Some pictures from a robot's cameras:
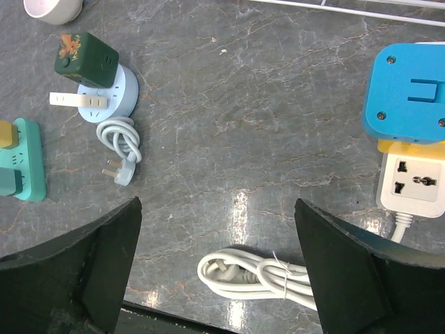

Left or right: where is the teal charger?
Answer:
right
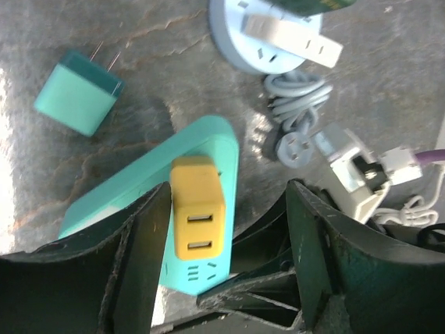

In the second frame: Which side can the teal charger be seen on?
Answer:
left
